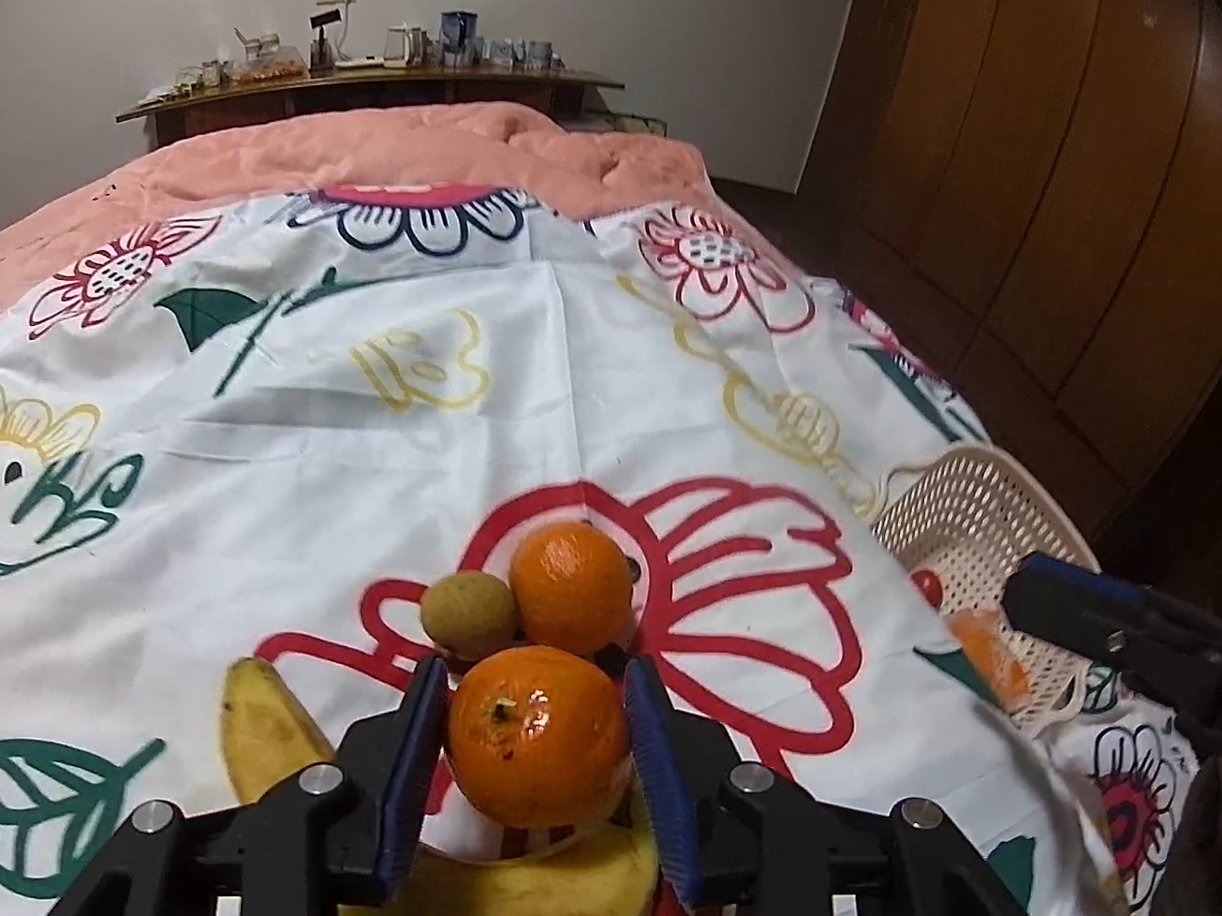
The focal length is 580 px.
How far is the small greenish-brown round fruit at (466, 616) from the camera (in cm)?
16.5
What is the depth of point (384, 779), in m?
0.080
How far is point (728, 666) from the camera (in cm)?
16.5
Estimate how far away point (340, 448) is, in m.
0.207
